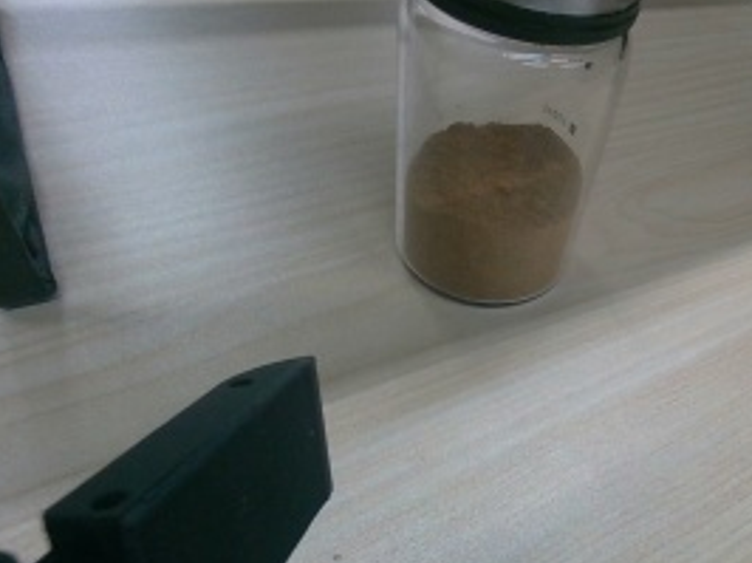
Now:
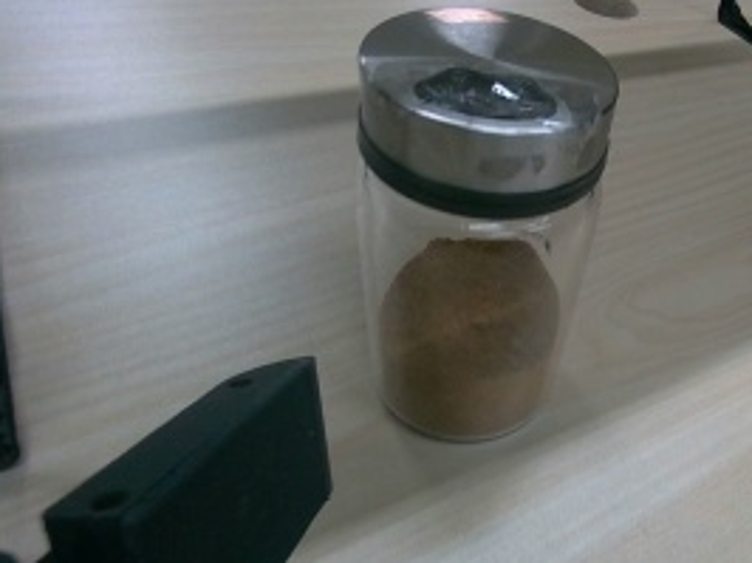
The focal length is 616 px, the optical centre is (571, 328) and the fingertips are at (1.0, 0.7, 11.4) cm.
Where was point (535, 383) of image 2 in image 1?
[557, 245]
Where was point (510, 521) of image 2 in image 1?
[530, 375]
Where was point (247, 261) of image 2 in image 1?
[270, 140]
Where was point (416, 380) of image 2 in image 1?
[444, 234]
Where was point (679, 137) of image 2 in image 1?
[689, 64]
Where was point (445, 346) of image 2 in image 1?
[471, 204]
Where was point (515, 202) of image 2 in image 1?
[560, 24]
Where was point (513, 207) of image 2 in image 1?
[556, 31]
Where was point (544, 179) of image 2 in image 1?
[588, 3]
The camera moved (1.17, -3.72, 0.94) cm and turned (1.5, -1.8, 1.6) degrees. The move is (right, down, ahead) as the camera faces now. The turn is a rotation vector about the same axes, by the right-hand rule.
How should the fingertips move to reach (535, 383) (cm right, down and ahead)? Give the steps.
Same point in image 1: (557, 245)
Lens distortion: small
With the camera's turn undone = (557, 245) rotated by (-1.5, 1.8, -1.6) degrees = (574, 262)
Disparity in y = 262 - 383 = -121 px
Pixels from centre = 262 - 328 = -66 px
Depth = (focal length * move down - pixels from centre * move ahead) / disparity = (616 * (-3.72) - (-66) * 0.94) / (-121) = (-2291.52 - (-62.04)) / (-121) = -2229.48 / (-121) = 18.4 cm
Right of the camera = (x - centre x) * depth / focal length = (535 - 571) * 18.4 / 616 = -1.1 cm
Down from the camera = (y - centre y) * depth / focal length = (383 - 328) * 18.4 / 616 = 1.6 cm
From the fingertips = (right, down, depth) - fingertips = (-1.1, 1.6, 18.4) - (1.0, 0.7, 11.4) = (-2.1, 0.9, 7.0) cm
Would the fingertips close on that exact spot? no
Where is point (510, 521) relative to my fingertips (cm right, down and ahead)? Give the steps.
Same point in image 1: (530, 375)
Lens distortion: small
With the camera's turn undone = (530, 375) rotated by (-1.5, 1.8, -1.6) degrees = (551, 392)
Disparity in y = 392 - 521 = -129 px
Pixels from centre = 392 - 328 = 64 px
Depth = (focal length * move down - pixels from centre * move ahead) / disparity = (616 * (-3.72) - 64 * 0.94) / (-129) = (-2291.52 - 60.16) / (-129) = -2351.68 / (-129) = 18.2 cm
Right of the camera = (x - centre x) * depth / focal length = (510 - 571) * 18.2 / 616 = -1.8 cm
Down from the camera = (y - centre y) * depth / focal length = (521 - 328) * 18.2 / 616 = 5.7 cm
From the fingertips = (right, down, depth) - fingertips = (-1.8, 5.7, 18.2) - (1.0, 0.7, 11.4) = (-2.8, 5.0, 6.8) cm
Would the fingertips close on that exact spot? no
